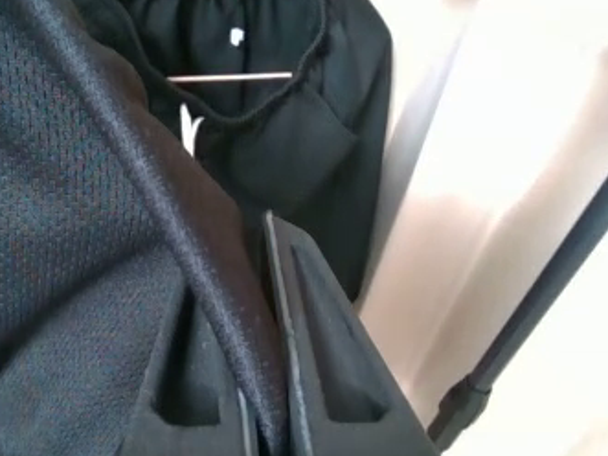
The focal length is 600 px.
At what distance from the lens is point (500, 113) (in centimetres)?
65.4

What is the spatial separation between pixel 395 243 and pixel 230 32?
1.136 ft

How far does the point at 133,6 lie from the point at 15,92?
0.514 meters

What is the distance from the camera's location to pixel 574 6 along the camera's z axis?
56.6 centimetres

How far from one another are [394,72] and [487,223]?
0.702ft

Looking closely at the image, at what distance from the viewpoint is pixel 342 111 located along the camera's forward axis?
648mm

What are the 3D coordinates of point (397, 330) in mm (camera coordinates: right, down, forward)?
(135, 151, 900)

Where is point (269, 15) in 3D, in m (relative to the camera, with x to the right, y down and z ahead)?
(-0.036, -0.211, 0.608)

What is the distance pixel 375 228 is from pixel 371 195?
0.069m

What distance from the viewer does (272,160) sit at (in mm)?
617

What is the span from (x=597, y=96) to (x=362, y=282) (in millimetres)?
381

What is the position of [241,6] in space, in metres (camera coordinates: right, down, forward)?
(-0.063, -0.218, 0.597)

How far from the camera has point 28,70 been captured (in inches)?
4.33

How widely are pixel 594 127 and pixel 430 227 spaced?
22.1 centimetres

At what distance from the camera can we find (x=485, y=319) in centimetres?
78.3

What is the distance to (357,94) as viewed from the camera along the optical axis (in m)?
0.652

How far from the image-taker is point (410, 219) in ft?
2.515

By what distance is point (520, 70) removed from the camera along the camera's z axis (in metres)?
0.619
